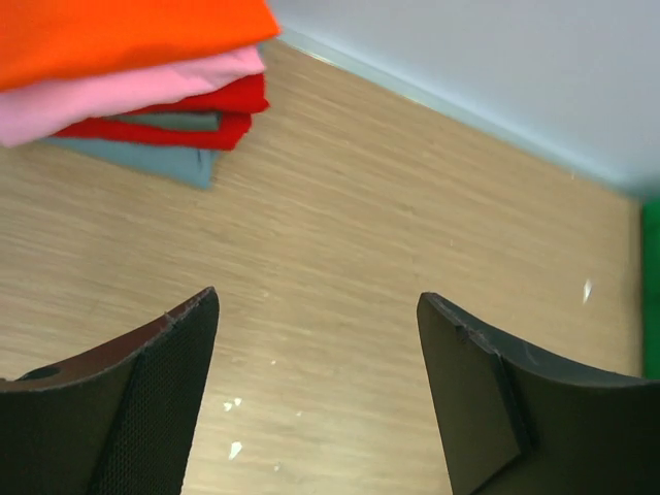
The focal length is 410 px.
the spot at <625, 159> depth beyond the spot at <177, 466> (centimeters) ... 52.6
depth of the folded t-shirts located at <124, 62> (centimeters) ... 30.1
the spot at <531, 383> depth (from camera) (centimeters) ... 7.1
